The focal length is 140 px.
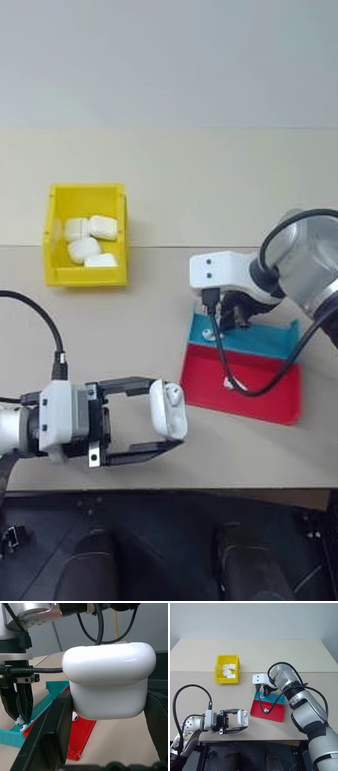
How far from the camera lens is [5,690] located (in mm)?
223

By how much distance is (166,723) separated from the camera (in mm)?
63

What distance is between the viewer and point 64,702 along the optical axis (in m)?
0.079

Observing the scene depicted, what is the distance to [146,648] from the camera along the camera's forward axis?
0.068 metres

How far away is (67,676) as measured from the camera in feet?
0.243

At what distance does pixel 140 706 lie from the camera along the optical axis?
0.278 feet

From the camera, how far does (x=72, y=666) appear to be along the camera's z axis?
70 millimetres

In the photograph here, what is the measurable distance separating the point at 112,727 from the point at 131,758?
5.4cm

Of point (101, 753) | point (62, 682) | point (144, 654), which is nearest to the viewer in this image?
point (144, 654)

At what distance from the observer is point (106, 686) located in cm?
8.2

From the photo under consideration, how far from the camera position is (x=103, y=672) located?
0.070 metres

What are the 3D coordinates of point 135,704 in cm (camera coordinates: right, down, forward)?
(3.3, 1.1, 8.4)

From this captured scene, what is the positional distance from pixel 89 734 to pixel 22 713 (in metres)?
0.118

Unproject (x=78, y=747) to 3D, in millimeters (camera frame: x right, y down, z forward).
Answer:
(-7, 78, 178)

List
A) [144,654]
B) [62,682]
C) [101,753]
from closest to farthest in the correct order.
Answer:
1. [144,654]
2. [101,753]
3. [62,682]

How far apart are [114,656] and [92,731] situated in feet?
0.502

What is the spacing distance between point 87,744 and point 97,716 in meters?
0.107

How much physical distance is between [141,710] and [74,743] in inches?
4.96

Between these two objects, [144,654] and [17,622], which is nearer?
[144,654]

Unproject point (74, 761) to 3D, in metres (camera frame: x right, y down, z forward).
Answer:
(-0.011, 0.089, 0.164)

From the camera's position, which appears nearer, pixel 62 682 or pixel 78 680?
pixel 78 680

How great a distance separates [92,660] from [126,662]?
17 mm

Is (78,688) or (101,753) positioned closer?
(78,688)
